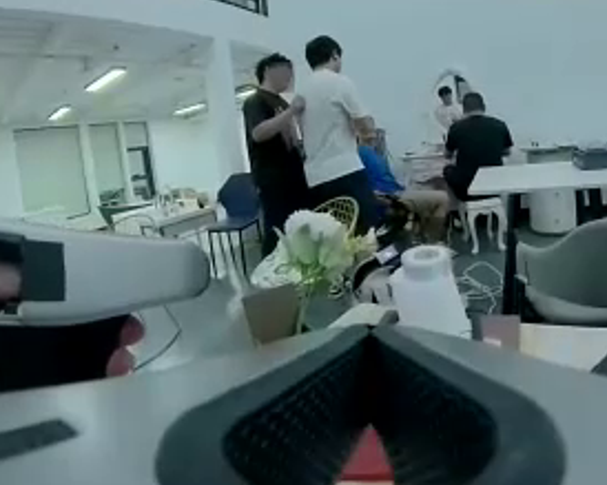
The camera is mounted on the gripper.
> Is pixel x=260, y=49 further back in the scene than pixel x=499, y=158? (Y/N)
Y
> Is pixel x=393, y=98 further back in the scene than pixel x=572, y=202? (Y/N)
Y
> Is pixel x=335, y=32 further back in the scene than pixel x=85, y=120? (Y/N)
N
